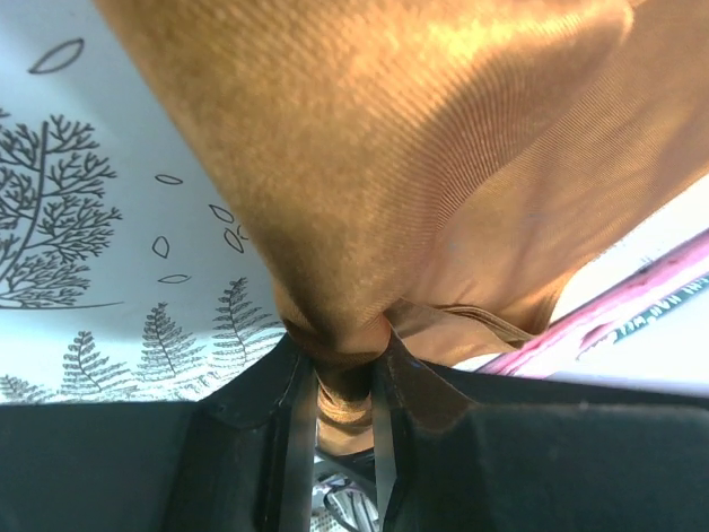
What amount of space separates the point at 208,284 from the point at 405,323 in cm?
9.0

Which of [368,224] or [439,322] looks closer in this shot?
[368,224]

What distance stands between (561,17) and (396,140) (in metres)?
0.037

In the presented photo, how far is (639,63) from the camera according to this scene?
0.113 meters

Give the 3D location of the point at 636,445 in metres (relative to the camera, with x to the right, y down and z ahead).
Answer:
(0.020, 0.013, 0.031)

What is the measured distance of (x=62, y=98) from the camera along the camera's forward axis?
0.192 ft

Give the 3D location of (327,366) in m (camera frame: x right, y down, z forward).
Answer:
(-0.007, 0.027, 0.120)

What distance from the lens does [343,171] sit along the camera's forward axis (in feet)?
0.252

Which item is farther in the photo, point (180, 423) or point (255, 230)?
point (255, 230)

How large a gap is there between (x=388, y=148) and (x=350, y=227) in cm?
1.7

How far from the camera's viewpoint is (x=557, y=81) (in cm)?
9.1

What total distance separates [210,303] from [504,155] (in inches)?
3.25

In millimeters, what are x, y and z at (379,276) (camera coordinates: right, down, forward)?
(6, 2, 102)

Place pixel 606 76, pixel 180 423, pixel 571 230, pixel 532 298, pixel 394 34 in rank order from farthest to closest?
pixel 532 298, pixel 571 230, pixel 606 76, pixel 394 34, pixel 180 423

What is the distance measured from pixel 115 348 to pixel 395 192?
0.269 feet

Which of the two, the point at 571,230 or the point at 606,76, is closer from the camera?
the point at 606,76

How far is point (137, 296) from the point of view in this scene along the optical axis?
9.9 cm

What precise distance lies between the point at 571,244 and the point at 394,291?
0.131m

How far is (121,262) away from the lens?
8.8 cm

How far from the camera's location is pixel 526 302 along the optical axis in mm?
245

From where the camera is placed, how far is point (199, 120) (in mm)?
67

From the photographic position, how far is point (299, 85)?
0.210ft

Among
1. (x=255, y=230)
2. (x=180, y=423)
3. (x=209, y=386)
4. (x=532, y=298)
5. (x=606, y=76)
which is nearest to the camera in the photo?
(x=180, y=423)
